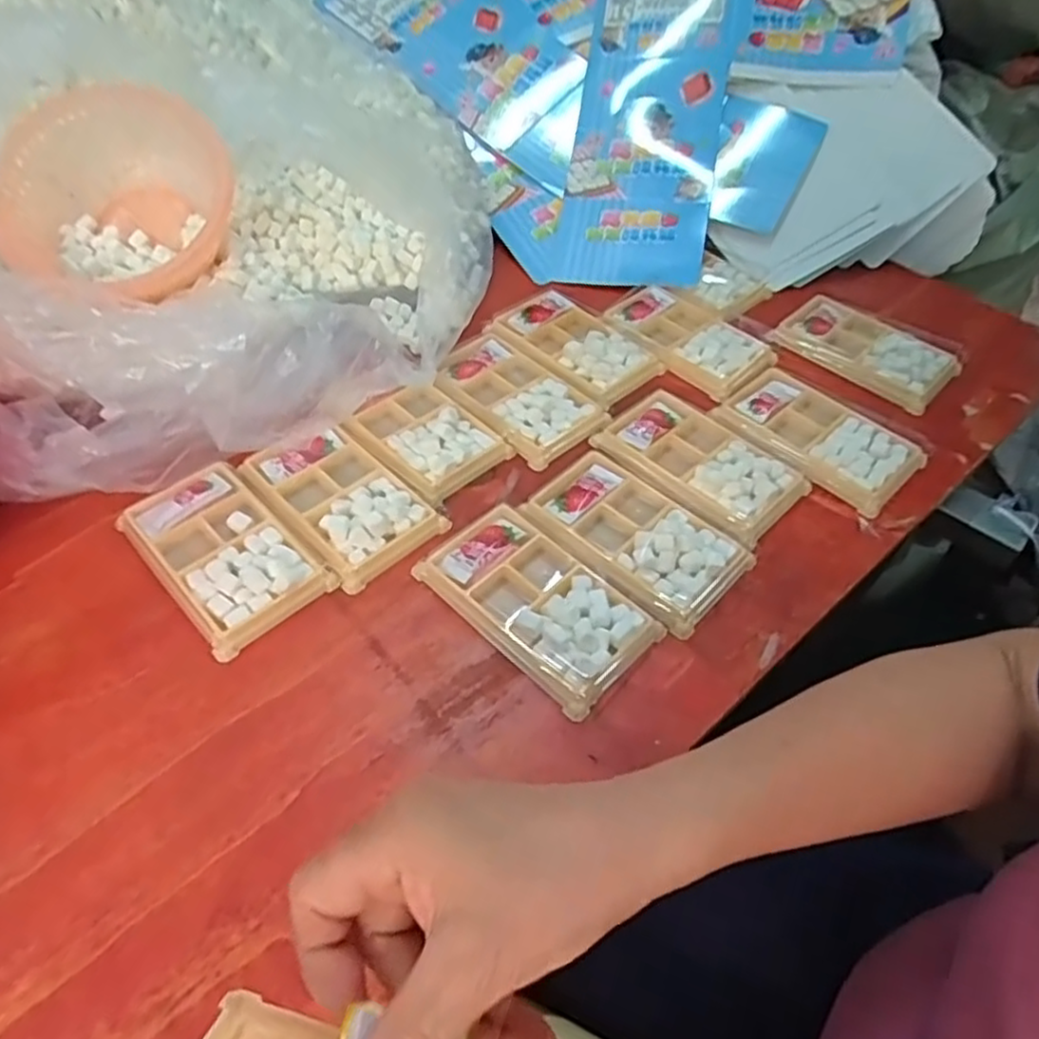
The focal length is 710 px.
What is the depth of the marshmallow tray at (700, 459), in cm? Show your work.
Endpoints: (623, 413), (783, 516)
Actual size ≈ 13.3 cm
Size in the image = √((783 - 623)² + (516 - 413)²) = 190 px
Distance = focal length · actual size / size in the image = 710 · 13.3 / 190 = 49.7 cm
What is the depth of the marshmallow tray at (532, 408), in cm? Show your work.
Endpoints: (460, 347), (575, 446)
Actual size ≈ 11.7 cm
Size in the image = √((575 - 460)² + (446 - 347)²) = 152 px
Distance = focal length · actual size / size in the image = 710 · 11.7 / 152 = 54.7 cm
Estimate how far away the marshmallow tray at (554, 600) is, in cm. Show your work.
Endpoints: (462, 530), (622, 676)
Actual size ≈ 13.0 cm
Size in the image = √((622 - 462)² + (676 - 530)²) = 217 px
Distance = focal length · actual size / size in the image = 710 · 13.0 / 217 = 42.5 cm
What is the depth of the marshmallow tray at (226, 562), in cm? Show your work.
Endpoints: (174, 484), (278, 624)
Actual size ≈ 11.0 cm
Size in the image = √((278 - 174)² + (624 - 484)²) = 174 px
Distance = focal length · actual size / size in the image = 710 · 11.0 / 174 = 44.9 cm
